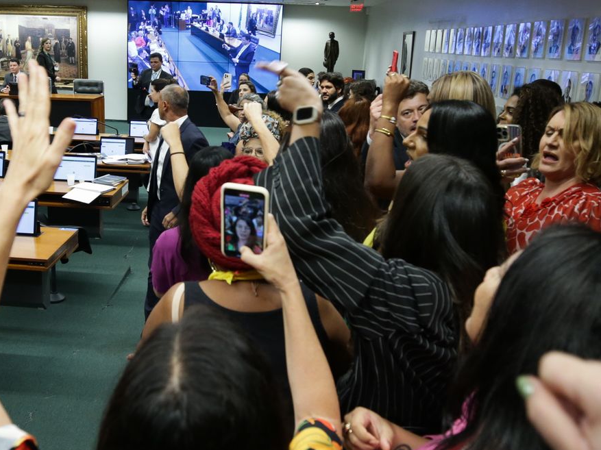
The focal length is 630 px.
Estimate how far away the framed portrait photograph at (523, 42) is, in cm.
683.2
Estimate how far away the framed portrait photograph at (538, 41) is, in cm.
644.5
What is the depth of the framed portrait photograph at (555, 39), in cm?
599.6
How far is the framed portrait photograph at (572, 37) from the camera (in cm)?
558.6
